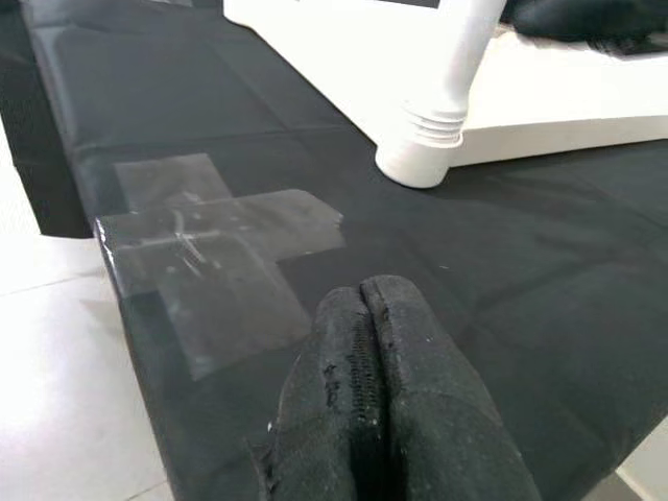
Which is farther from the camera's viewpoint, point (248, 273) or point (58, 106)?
point (58, 106)

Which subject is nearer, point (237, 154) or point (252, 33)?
point (237, 154)

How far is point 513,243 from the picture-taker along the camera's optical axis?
27.0cm

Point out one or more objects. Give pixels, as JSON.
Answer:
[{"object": "clear tape", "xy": [204, 255]}]

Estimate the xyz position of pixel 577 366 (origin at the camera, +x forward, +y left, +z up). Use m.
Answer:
(0.206, -0.117, -0.056)

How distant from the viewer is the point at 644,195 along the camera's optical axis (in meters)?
0.375

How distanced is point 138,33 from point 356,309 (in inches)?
17.41

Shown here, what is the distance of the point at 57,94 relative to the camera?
298 mm

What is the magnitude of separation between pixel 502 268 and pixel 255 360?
15.5cm

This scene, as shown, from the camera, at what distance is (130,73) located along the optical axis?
1.122ft

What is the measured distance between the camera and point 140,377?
163mm

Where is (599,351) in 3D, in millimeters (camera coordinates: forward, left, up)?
(216, -135, -50)

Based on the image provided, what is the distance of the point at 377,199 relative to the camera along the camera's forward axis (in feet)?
0.900

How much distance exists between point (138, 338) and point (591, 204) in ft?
1.111

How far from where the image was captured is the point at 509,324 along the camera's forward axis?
0.708ft

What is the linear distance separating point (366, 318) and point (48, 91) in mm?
341

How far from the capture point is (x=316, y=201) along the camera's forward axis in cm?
26.0

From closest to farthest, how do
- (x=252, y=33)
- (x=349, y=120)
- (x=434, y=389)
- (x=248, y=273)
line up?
(x=434, y=389)
(x=248, y=273)
(x=349, y=120)
(x=252, y=33)
